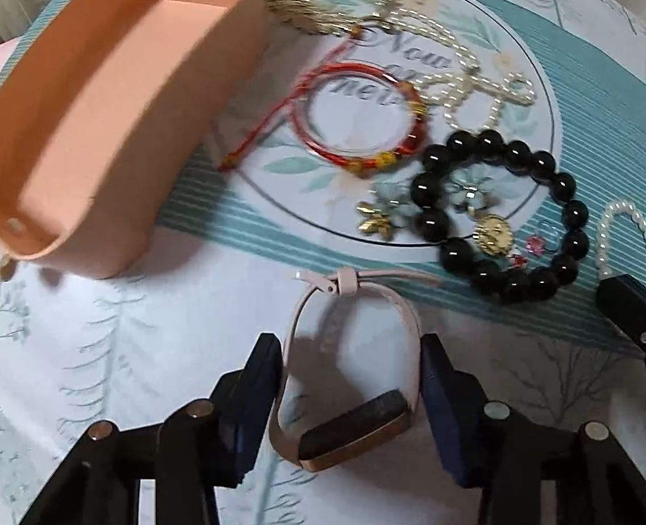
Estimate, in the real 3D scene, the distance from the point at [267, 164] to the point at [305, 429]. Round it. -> About 0.11 m.
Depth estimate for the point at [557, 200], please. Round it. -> About 0.15 m.
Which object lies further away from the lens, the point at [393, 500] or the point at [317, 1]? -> The point at [317, 1].
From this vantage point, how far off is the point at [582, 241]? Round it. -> About 0.13 m.
